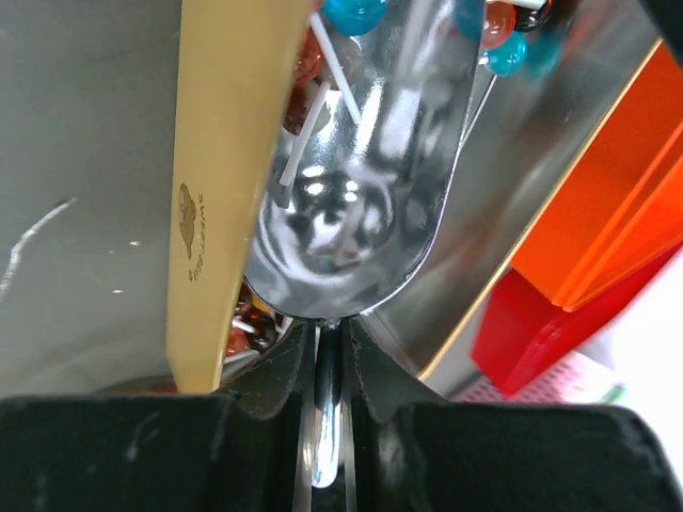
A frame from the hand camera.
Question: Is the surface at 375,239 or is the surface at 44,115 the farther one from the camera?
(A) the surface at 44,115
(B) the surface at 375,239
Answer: B

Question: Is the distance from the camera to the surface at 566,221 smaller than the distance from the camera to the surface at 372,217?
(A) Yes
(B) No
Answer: B

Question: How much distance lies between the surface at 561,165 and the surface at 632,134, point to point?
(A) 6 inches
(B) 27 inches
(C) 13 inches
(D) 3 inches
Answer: D

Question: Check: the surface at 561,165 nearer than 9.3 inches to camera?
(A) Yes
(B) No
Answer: A

